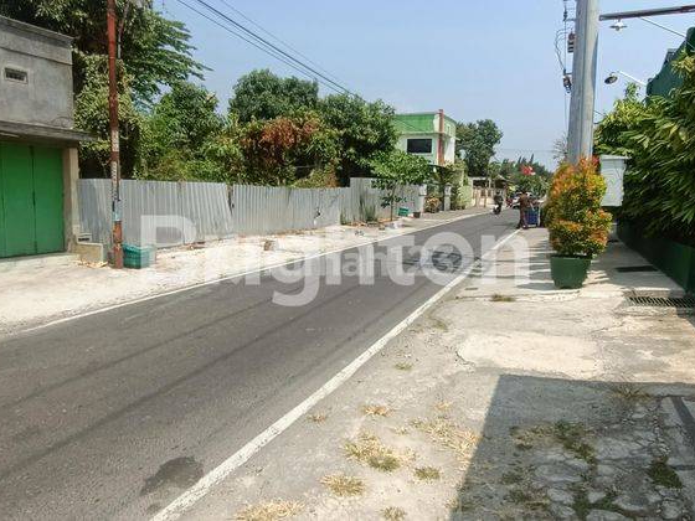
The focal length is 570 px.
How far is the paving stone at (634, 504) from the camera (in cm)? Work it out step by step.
Edges: (614, 501), (649, 504)
Actual size: about 21.4 cm
Size in pixels = sqrt((649 - 614)^2 + (504 - 501)^2) = 35 px
Depth = focal length * actual size / size in pixels = 570 * 21.4 / 35 = 348.5 cm
